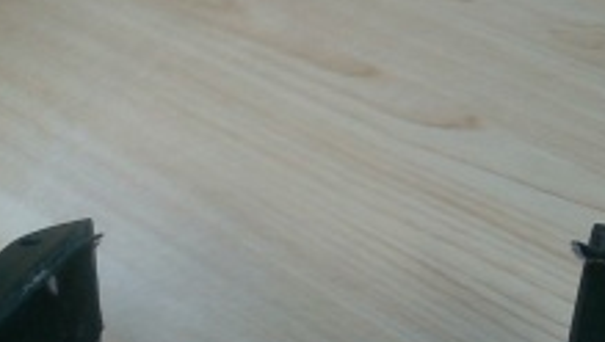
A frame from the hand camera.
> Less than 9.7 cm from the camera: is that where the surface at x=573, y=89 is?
No
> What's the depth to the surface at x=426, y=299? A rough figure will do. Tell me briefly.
Close to 15 cm.
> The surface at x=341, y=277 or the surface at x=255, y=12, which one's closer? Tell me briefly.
Should be the surface at x=341, y=277.
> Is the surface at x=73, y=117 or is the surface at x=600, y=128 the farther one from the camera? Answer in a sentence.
The surface at x=600, y=128 lies farther out.
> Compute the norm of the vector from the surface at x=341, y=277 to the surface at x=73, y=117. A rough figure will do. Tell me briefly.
Looks like 8 cm.
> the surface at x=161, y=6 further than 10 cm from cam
Yes
